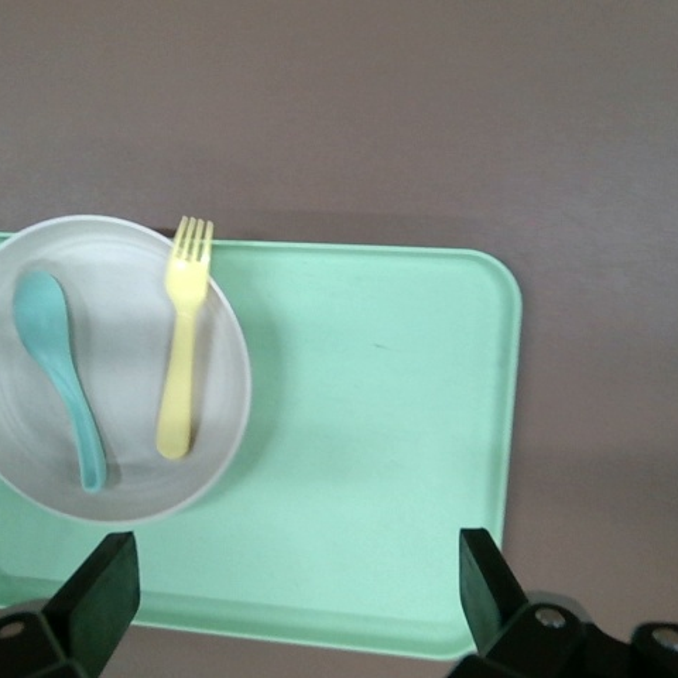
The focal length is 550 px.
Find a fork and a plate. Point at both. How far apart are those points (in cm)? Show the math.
Fork: at (188, 260), depth ≈ 32.2 cm
Plate: at (108, 262), depth ≈ 34.5 cm
Gap in the image plane ≈ 5.7 cm
Depth gap = 34.5 - 32.2 = 2.3 cm
Straight-line distance = sqrt(gap in the image plane^2 + depth gap^2) = sqrt(5.7^2 + 2.3^2) = 6.1 cm
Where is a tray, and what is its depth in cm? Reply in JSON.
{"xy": [321, 543], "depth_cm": 36.4}
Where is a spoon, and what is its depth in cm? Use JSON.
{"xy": [38, 302], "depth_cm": 34.8}
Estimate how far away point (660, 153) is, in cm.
31.5
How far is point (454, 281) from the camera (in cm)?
33.4
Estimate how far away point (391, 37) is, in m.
0.325
